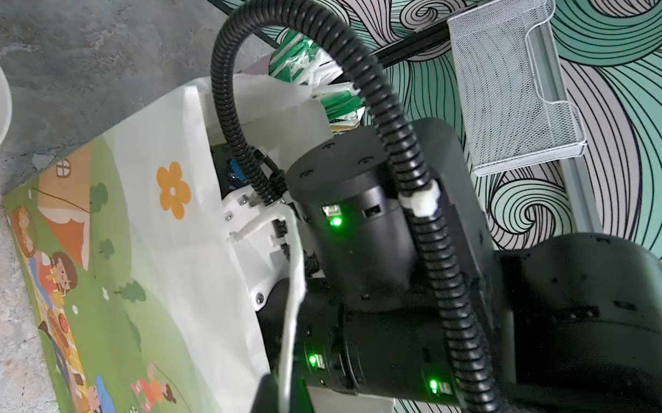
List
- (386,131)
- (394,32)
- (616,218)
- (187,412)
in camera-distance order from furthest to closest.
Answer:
(394,32)
(616,218)
(187,412)
(386,131)

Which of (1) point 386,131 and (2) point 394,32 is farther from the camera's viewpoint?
(2) point 394,32

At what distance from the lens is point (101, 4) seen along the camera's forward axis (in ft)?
1.288

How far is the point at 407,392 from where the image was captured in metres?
0.173

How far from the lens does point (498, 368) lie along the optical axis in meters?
0.147

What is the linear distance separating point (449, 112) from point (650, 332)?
0.682 m

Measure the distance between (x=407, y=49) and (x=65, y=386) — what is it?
2.642 feet

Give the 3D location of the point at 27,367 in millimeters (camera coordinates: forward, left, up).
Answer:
(284, 259, -129)

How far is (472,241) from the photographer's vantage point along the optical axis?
138 millimetres

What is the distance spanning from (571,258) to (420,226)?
0.294ft

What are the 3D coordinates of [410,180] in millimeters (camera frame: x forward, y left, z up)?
(117, -23, 8)

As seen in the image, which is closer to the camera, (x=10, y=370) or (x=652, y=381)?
(x=652, y=381)

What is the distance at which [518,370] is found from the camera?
15.3 centimetres

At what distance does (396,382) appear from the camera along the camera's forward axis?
0.174m

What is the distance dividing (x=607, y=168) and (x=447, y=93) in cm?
28.7

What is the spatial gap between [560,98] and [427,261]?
61.6cm

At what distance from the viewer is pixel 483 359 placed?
5.19 inches

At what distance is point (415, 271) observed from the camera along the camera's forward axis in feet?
0.489

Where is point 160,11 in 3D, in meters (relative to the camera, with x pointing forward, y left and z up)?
(0.469, 0.240, 0.256)

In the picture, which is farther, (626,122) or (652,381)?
(626,122)

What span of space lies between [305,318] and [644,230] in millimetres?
631

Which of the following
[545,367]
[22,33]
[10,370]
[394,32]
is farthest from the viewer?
[394,32]

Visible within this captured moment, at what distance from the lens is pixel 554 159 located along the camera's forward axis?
25.16 inches
